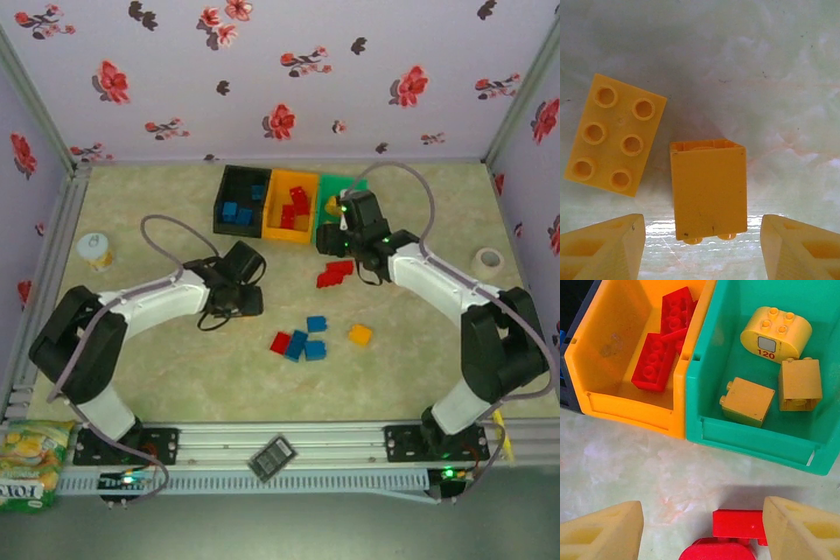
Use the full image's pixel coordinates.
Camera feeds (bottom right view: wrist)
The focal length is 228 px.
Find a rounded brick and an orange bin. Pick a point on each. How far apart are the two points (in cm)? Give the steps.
Rounded brick: at (775, 335), depth ~ 21.1 cm
Orange bin: at (627, 405), depth ~ 21.8 cm
Gap in the image plane ~ 15.4 cm
Depth gap = 21.8 - 21.1 = 0.7 cm
Distance = sqrt(gap in the image plane**2 + depth gap**2) = sqrt(15.4**2 + 0.7**2) = 15.4 cm
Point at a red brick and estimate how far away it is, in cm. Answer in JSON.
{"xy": [737, 521], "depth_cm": 17.9}
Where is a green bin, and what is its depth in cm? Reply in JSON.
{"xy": [755, 440], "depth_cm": 18.6}
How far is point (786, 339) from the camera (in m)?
0.208
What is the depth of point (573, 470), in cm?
26.0
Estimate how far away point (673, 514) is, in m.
0.221
